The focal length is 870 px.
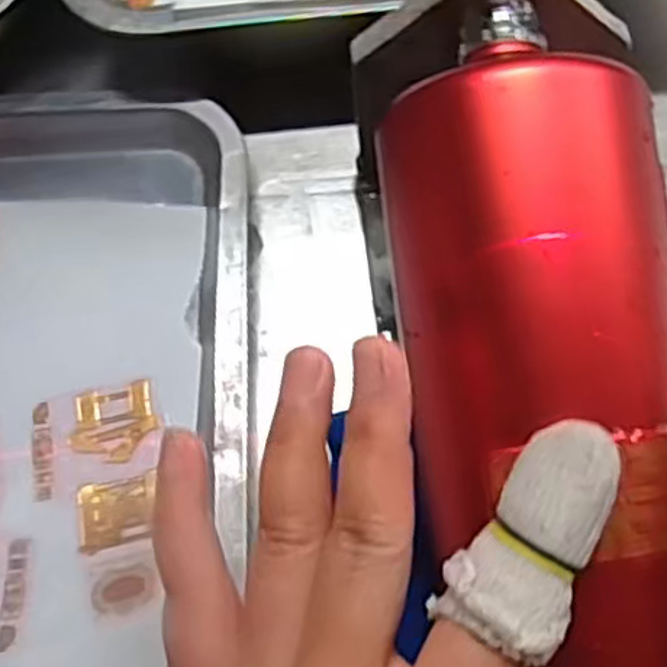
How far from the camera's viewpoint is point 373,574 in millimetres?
207

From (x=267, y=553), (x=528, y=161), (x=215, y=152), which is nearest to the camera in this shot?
(x=267, y=553)

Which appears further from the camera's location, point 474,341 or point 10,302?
point 10,302

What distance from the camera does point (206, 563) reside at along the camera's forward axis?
22.9 cm

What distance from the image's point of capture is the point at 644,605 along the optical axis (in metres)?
0.23

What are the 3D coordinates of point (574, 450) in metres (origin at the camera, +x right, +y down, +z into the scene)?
(0.059, 0.028, 0.206)

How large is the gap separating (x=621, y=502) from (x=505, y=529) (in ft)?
0.11

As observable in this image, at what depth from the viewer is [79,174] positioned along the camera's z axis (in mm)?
391

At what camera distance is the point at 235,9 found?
1.148ft

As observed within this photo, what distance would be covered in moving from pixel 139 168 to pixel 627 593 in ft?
0.88

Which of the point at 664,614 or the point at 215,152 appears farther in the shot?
the point at 215,152

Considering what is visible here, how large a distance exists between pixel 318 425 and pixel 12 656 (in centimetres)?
17.0

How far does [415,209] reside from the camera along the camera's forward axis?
25.8 cm

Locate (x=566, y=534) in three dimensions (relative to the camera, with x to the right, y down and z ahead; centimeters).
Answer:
(5.5, 4.7, 20.1)

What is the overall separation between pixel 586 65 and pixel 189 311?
18.9 cm

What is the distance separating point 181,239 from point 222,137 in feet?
0.15

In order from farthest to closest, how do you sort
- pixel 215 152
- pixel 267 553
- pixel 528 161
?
pixel 215 152 → pixel 528 161 → pixel 267 553

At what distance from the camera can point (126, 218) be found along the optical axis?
380mm

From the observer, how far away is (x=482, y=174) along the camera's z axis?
0.25 metres

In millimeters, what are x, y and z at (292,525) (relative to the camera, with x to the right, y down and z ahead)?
(-10, 48, 220)

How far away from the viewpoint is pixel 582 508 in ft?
0.66

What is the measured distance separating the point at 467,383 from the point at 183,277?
0.17 meters
